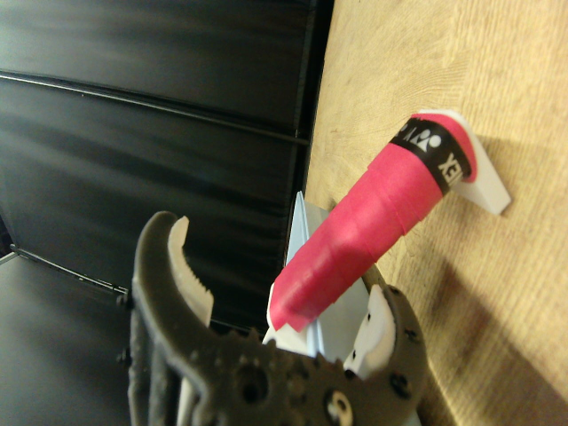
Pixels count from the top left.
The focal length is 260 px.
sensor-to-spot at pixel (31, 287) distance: 85.6 centimeters
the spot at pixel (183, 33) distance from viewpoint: 59.6 centimeters
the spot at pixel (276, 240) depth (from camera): 75.7 centimeters
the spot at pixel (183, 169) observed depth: 71.5 centimeters
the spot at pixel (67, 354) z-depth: 71.2 centimeters
